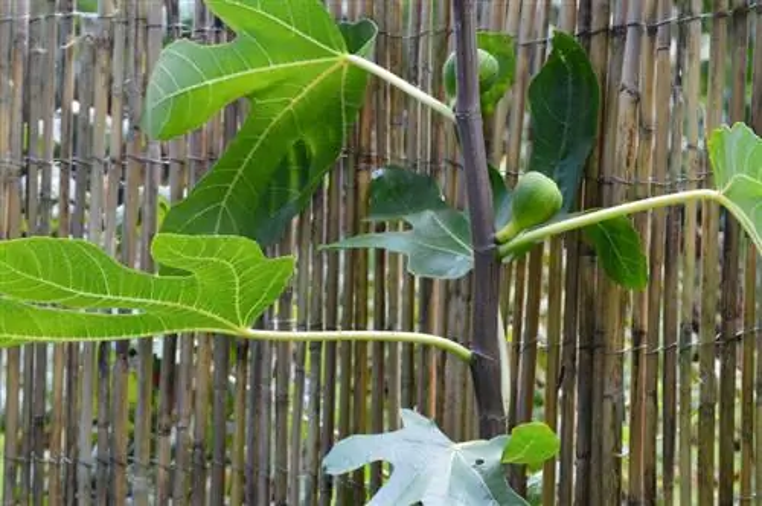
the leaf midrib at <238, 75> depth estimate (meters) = 0.78
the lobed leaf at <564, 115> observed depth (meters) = 0.78
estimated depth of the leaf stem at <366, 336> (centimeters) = 69
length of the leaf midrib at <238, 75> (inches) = 3
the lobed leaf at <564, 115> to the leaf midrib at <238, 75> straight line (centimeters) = 15
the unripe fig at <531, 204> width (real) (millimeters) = 18
